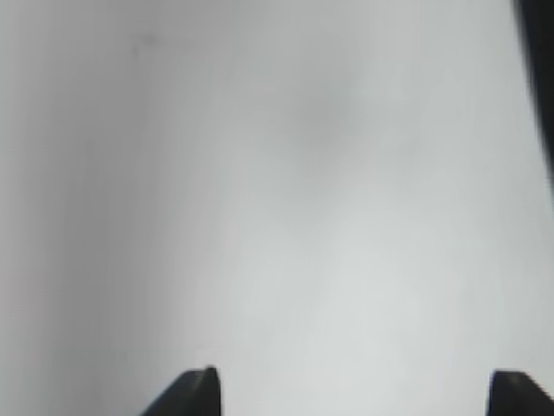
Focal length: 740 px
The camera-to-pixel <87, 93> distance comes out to 29 centimetres.
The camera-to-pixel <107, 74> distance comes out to 28 centimetres.
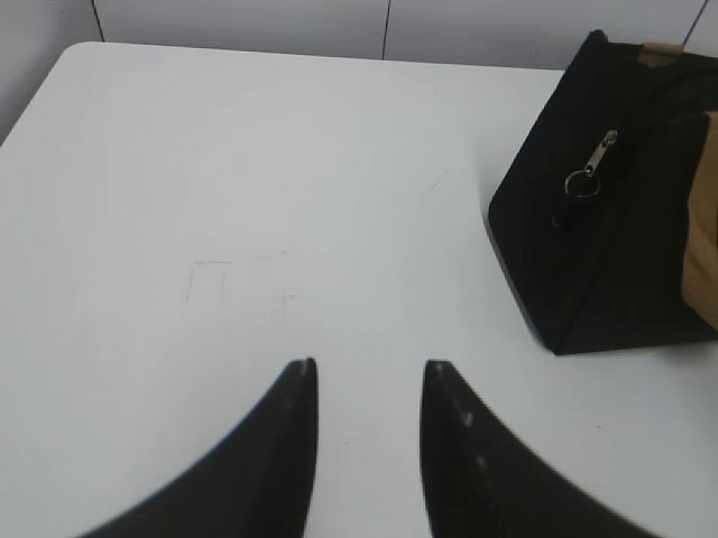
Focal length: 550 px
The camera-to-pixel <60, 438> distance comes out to 35 centimetres.
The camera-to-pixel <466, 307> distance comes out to 44 centimetres.
